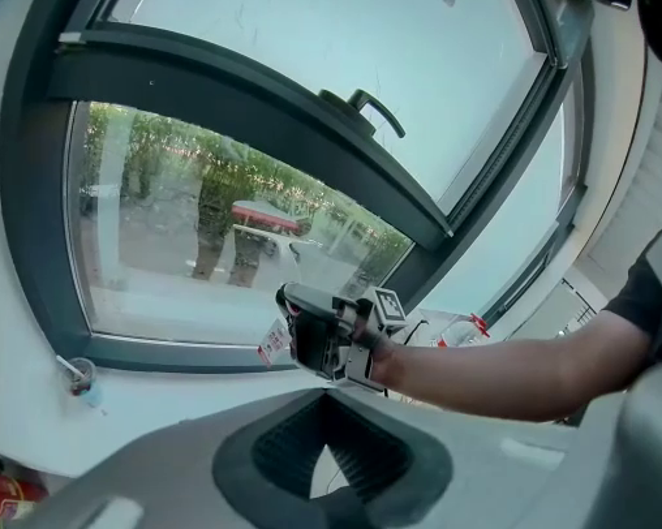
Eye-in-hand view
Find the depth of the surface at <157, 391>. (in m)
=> 0.355 m, roughly.
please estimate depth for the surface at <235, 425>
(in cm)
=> Somewhere near 5.5 cm.
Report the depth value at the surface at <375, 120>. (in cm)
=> About 33.6 cm from the camera.
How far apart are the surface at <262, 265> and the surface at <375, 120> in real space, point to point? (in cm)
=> It comes to 41.5 cm.
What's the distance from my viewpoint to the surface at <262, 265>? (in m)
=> The camera is 0.493 m from the surface at <262, 265>.
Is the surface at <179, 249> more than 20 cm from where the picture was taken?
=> Yep.
